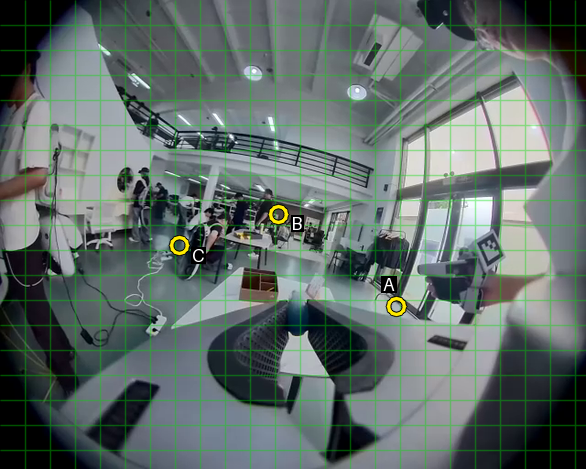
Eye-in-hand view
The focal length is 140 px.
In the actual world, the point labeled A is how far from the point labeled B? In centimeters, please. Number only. 536
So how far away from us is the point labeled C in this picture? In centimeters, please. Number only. 259
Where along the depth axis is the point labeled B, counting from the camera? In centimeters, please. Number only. 618
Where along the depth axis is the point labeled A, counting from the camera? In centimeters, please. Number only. 232
